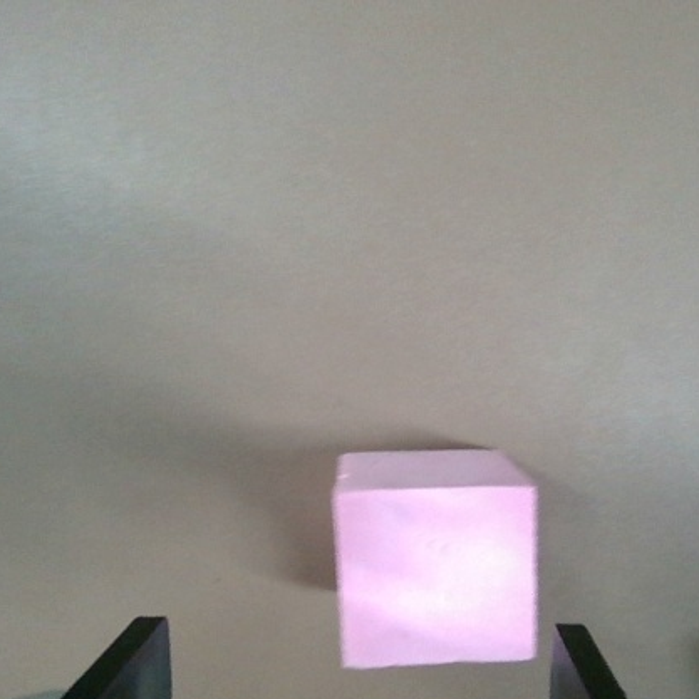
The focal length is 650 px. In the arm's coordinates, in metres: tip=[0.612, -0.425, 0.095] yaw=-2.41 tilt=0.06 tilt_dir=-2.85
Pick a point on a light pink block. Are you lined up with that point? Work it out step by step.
Light pink block: at (434, 559)
Spot straight below the gripper: (363, 595)
Gap right in the image ≈ 0.023 m
Gap up in the image ≈ 0.010 m
Image right, in the arm's axes = (cos(yaw), sin(yaw)) = (cos(-2.41), sin(-2.41)) = (-0.744, -0.668)
Image up, in the arm's axes = (-sin(yaw), cos(yaw)) = (0.668, -0.744)
Move = gap right × image right + gap up × image up = 0.023 × (-0.744, -0.668) + 0.010 × (0.668, -0.744) = (-0.010, -0.023) m
Target = tip + move = (0.612, -0.425) + (-0.010, -0.023) = (0.602, -0.448) m
Length of the move = √((-0.010)² + (-0.023)²) = 0.025 m
Lined up (within 0.02 m)? 0.025 ≥ 0.02, so no
